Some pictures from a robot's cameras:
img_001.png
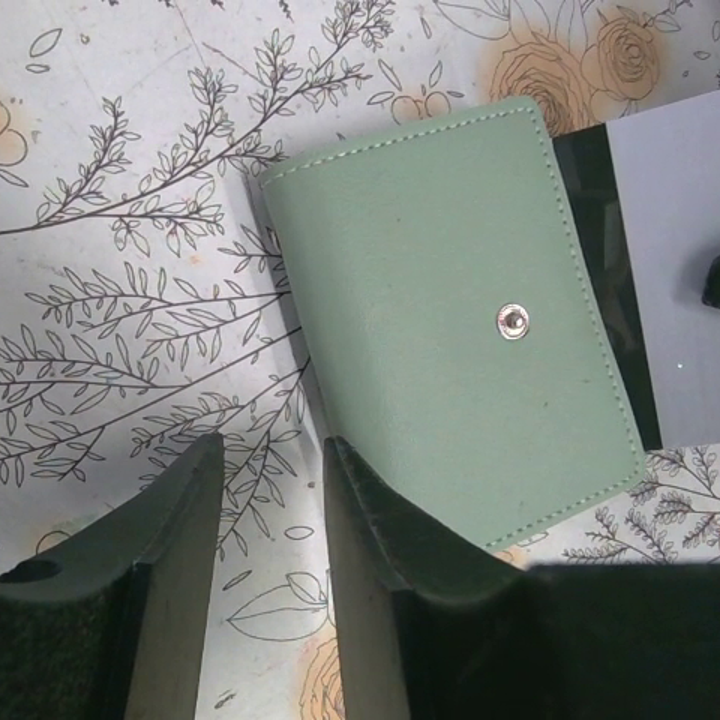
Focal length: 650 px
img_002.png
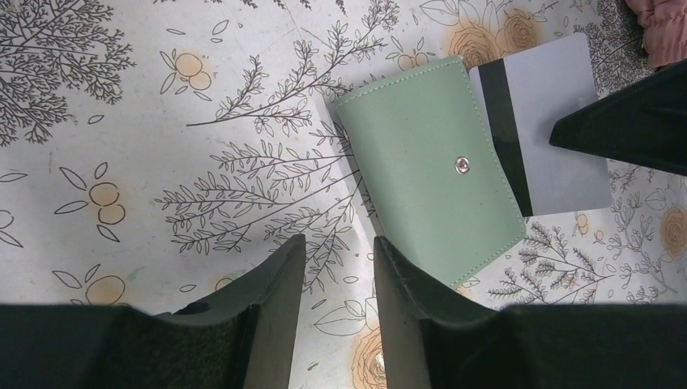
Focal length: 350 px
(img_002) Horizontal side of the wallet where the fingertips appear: left
